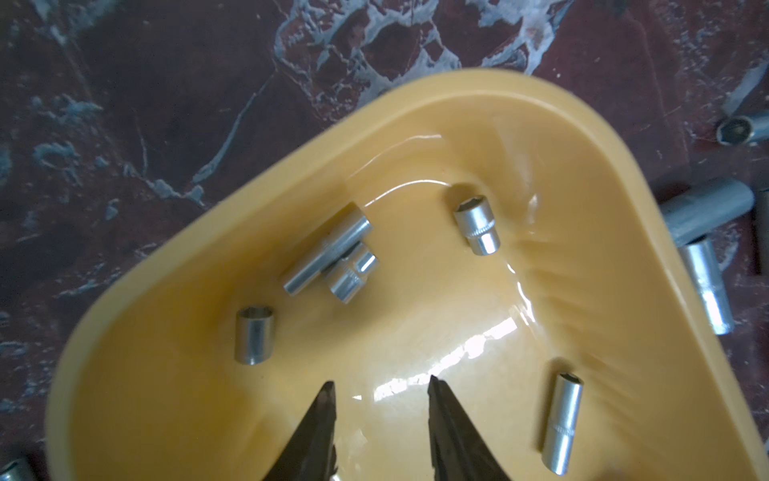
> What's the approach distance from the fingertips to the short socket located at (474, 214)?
4.7 cm
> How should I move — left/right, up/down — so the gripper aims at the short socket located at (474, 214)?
right 3.9 cm / up 4.4 cm
